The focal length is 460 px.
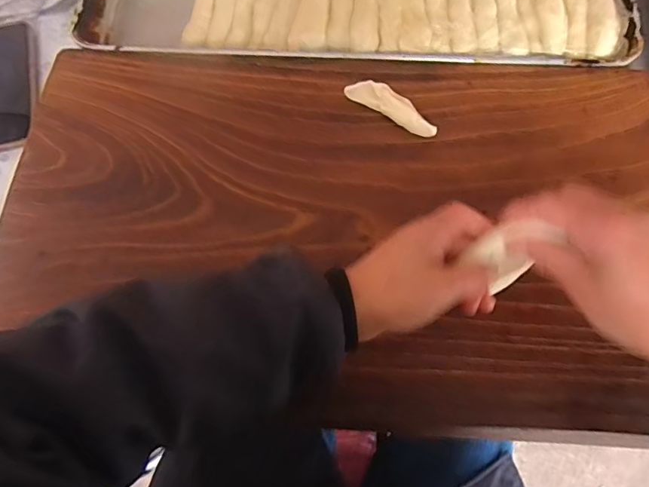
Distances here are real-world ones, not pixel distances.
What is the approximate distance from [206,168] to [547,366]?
33.4 centimetres

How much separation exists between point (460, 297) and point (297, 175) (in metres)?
0.19

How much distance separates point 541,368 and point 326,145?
0.26 metres

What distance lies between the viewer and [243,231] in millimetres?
415

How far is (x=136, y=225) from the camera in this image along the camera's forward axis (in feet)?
1.38

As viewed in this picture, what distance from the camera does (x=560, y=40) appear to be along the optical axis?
46.0 cm

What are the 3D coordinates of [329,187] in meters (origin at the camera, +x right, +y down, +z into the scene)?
(0.004, -0.052, 0.420)

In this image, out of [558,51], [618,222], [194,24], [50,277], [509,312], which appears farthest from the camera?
[194,24]

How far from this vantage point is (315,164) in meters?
0.43

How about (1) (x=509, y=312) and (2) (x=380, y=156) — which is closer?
(1) (x=509, y=312)

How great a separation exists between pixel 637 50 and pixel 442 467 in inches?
19.81

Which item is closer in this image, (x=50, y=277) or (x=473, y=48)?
(x=50, y=277)

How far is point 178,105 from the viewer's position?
454 millimetres

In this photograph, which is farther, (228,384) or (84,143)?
(84,143)

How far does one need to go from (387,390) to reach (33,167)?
0.38 metres

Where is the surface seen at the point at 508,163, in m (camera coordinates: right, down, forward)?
(0.167, -0.074, 0.415)

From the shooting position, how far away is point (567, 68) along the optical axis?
0.45m

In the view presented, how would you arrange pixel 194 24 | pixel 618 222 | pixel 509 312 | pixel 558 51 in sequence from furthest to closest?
pixel 194 24 → pixel 558 51 → pixel 509 312 → pixel 618 222

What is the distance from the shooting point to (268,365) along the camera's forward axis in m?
0.27

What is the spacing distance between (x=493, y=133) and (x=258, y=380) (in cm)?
30.9

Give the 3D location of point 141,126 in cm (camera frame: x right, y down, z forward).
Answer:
(-17.7, -11.4, 44.8)

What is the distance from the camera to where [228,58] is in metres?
0.48

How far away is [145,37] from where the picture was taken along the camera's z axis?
561 mm
